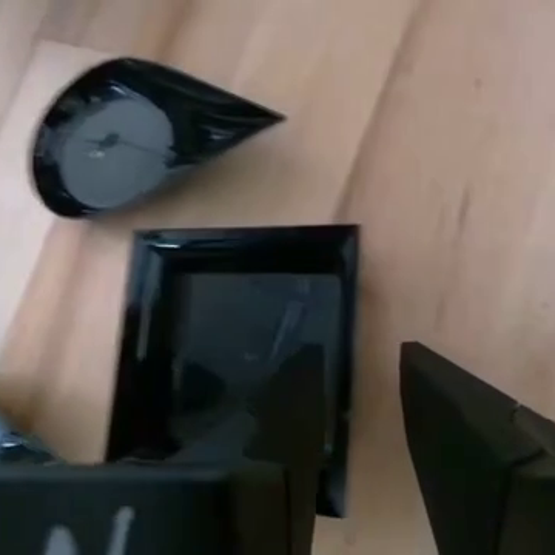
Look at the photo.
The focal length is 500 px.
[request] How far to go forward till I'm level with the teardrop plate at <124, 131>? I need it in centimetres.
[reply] 5.6cm
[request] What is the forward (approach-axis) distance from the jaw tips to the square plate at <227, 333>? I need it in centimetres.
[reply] 2.4cm
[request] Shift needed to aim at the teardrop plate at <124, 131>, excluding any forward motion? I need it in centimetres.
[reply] left by 6.8cm and up by 4.7cm
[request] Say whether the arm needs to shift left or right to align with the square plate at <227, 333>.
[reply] left
